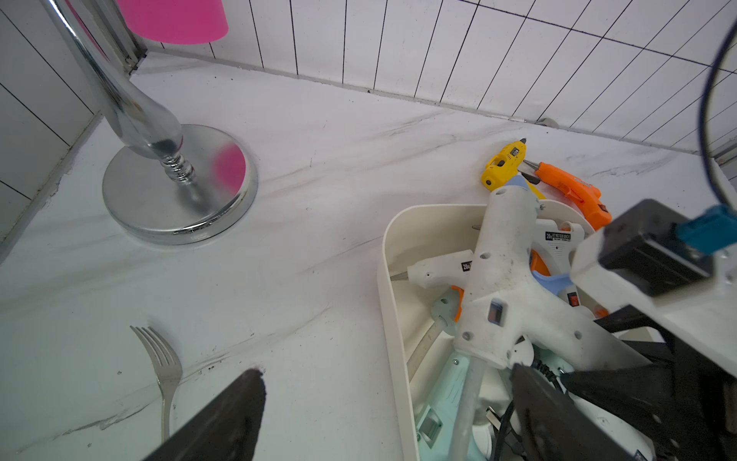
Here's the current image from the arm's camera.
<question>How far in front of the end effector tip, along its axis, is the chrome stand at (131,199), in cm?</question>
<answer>18.9 cm</answer>
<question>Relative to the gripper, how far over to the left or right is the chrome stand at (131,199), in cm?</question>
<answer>25.7 cm left</answer>
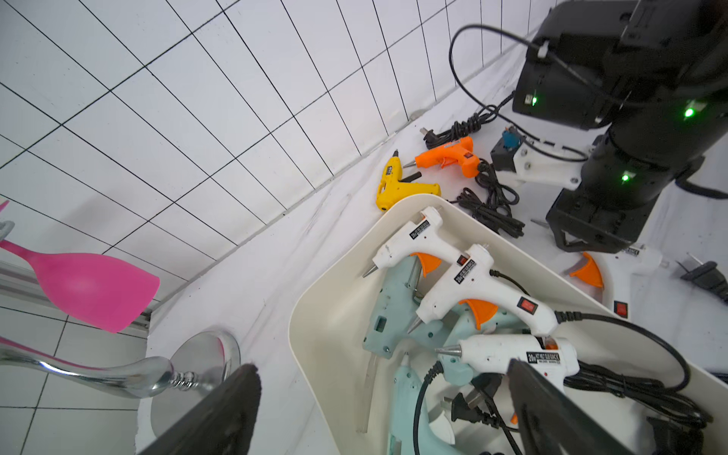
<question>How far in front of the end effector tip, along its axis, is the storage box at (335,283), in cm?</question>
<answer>21.2 cm</answer>
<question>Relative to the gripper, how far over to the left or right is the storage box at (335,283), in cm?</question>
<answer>5.3 cm left</answer>
